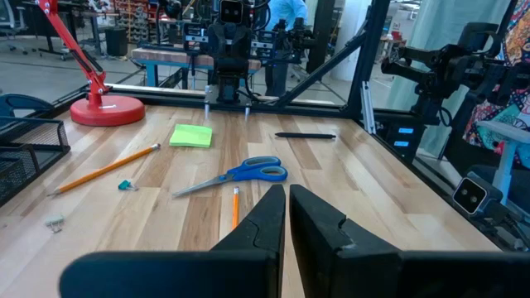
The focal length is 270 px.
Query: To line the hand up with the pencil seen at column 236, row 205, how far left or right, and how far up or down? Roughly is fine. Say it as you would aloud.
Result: Two inches left, five inches down.
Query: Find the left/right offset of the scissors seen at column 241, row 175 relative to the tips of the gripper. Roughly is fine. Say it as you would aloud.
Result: Two inches left.
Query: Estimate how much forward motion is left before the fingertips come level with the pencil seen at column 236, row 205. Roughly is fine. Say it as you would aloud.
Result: Nine inches.
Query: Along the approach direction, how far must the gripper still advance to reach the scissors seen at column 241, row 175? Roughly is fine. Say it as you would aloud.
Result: Twelve inches.
